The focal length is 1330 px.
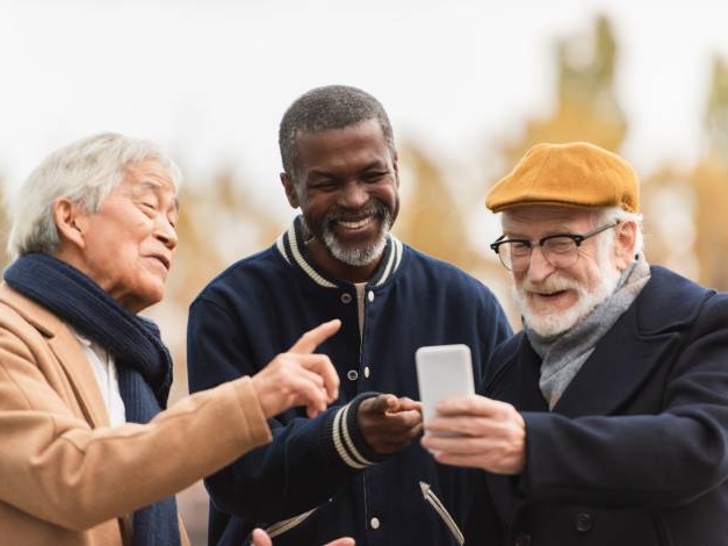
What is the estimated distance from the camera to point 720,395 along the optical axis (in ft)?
11.0

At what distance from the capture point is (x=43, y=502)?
336 cm

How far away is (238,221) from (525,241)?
24542mm

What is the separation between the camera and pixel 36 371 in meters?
3.58

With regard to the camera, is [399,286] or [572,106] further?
[572,106]

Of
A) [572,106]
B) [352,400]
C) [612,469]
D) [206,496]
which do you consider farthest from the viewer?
[572,106]

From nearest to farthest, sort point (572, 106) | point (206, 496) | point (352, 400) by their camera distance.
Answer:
point (352, 400) < point (206, 496) < point (572, 106)

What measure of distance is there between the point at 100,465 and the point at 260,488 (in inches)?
31.6

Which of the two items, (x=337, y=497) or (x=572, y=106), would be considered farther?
(x=572, y=106)

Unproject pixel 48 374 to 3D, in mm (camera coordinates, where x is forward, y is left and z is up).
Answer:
(3643, 867, -279)

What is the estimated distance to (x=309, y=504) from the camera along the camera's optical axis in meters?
4.11

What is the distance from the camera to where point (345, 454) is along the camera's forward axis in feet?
12.8

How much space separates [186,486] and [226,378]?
2.80 feet

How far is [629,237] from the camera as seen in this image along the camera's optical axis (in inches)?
149

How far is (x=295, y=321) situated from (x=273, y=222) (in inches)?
896

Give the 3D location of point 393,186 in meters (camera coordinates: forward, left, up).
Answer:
(4.35, -0.10, 0.28)

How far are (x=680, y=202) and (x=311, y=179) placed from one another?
2279 cm

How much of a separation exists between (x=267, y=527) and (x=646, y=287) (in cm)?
144

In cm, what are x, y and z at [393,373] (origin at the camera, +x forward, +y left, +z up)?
(439, -10, -33)

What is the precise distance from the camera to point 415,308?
4519mm

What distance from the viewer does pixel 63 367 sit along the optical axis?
373cm

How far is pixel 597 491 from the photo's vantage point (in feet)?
10.8
